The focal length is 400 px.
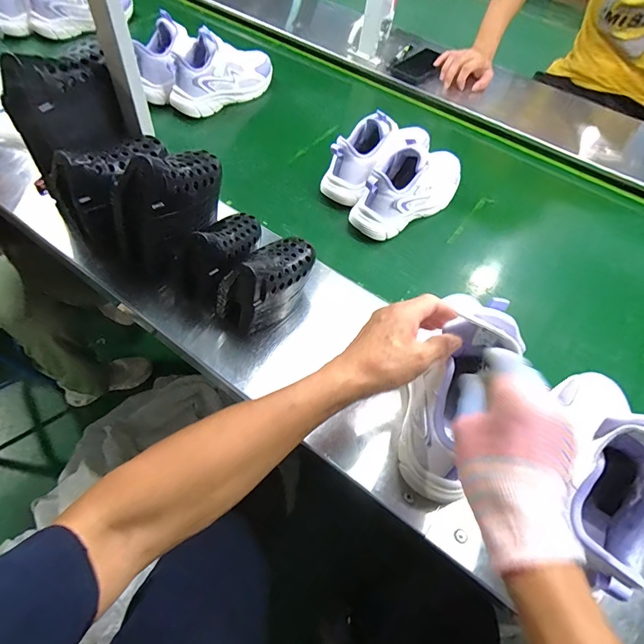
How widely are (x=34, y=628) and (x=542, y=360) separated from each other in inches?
23.92

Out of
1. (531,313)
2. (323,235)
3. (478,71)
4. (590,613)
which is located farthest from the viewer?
(478,71)

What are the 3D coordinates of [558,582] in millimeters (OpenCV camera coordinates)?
(144, 159, 251)

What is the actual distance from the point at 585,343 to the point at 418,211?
32.3 cm

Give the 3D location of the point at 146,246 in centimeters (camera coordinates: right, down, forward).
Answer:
(-22.0, -9.5, 48.4)

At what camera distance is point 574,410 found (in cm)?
45.9

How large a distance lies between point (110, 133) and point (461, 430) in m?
0.579

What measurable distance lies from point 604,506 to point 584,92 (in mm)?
1149

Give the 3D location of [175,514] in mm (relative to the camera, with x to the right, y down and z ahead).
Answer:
(-112, 147, 296)

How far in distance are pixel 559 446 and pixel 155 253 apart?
1.561 ft

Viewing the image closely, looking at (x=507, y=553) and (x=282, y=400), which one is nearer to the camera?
(x=507, y=553)

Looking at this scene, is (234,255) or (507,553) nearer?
(507,553)

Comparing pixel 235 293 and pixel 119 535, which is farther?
pixel 235 293

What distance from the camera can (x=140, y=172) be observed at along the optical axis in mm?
412

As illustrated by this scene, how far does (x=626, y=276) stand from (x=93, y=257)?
83.9cm

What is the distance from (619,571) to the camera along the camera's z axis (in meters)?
0.313

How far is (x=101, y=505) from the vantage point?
273mm

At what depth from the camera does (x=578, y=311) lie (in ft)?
2.078

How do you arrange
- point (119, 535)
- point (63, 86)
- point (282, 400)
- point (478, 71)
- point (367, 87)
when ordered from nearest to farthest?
point (119, 535)
point (282, 400)
point (63, 86)
point (478, 71)
point (367, 87)

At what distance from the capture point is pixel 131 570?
0.277 meters

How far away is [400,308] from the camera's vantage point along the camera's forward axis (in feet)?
1.256

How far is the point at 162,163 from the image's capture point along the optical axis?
16.88 inches

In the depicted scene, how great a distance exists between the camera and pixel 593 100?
3.649 ft
